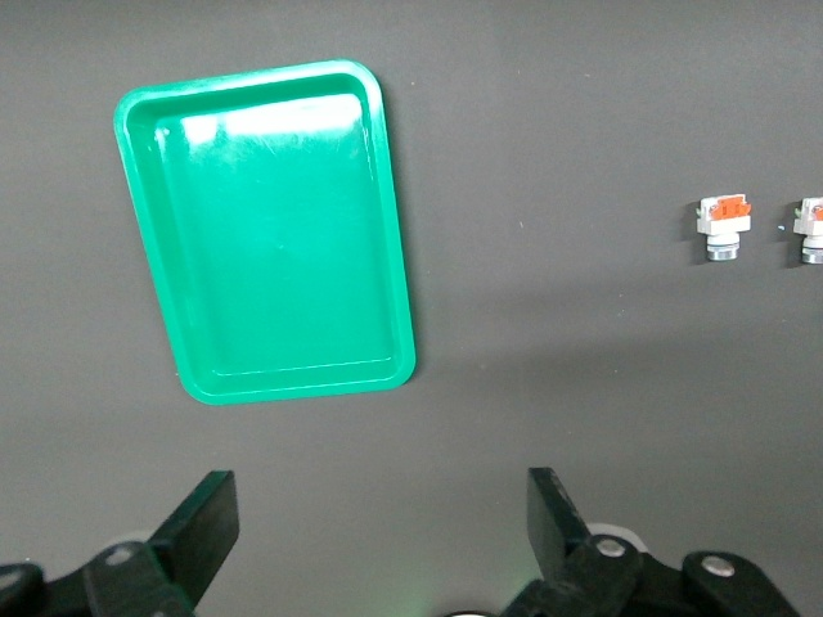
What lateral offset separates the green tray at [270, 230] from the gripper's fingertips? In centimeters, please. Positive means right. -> -14.5
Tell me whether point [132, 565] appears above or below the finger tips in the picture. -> below
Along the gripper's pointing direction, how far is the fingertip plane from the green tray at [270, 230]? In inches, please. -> 14.9
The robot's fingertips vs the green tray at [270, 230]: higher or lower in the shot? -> lower
